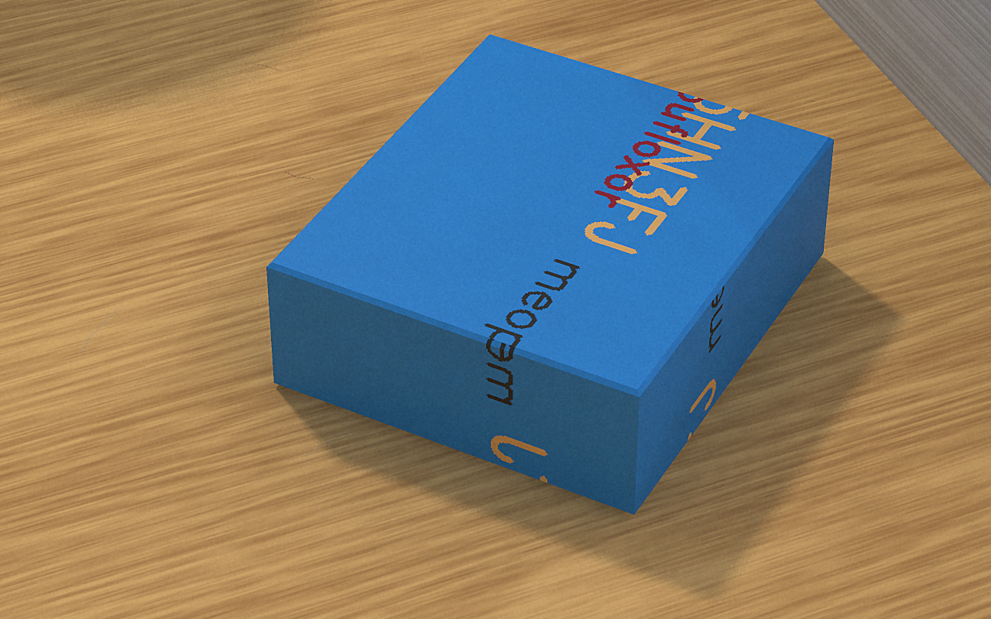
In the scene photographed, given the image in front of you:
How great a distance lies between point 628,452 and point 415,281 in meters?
0.049

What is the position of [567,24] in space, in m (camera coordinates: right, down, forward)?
(0.016, -0.062, 0.617)

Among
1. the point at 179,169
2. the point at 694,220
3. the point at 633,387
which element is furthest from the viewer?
the point at 179,169

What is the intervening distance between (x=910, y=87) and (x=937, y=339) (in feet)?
0.254

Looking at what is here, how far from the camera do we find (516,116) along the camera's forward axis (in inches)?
21.30

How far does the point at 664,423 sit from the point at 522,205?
51 mm

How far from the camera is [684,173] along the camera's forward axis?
20.75 inches

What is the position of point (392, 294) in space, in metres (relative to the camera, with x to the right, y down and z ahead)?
(-0.018, -0.003, 0.500)

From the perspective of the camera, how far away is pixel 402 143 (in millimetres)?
534

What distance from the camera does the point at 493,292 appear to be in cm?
50.0

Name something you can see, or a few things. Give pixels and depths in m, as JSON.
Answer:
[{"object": "box", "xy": [552, 268], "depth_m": 0.505}]

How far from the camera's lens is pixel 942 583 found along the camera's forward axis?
0.486 m

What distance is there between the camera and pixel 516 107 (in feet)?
1.782

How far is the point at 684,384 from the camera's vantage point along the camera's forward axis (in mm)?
500

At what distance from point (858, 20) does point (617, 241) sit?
121mm

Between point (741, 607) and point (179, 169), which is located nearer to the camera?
point (741, 607)

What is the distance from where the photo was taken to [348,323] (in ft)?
1.657

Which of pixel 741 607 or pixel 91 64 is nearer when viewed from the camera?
pixel 741 607
